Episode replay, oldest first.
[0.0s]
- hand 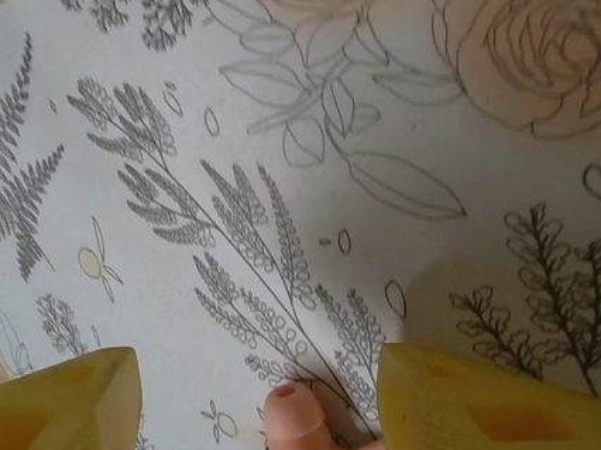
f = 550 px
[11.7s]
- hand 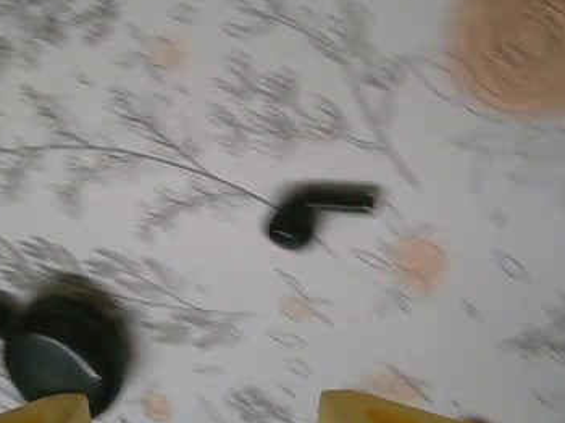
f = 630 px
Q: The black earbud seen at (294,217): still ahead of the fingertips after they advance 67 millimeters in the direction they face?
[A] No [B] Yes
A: [B] Yes
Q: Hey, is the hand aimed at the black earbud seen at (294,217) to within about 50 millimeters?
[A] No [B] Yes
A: [B] Yes
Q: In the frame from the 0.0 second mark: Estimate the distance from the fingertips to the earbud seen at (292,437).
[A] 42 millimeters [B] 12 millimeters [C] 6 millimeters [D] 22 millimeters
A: [D] 22 millimeters
